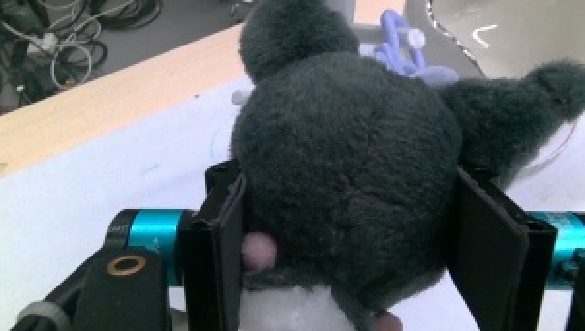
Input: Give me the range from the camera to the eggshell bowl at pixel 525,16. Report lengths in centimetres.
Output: 31.2 cm
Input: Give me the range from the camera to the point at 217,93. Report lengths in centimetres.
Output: 34.2 cm
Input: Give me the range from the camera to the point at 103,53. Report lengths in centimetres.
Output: 124.8 cm
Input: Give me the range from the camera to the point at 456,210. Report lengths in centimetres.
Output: 8.8 cm
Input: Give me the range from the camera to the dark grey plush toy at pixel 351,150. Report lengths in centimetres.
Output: 8.1 cm
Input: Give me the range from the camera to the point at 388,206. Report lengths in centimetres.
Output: 8.1 cm
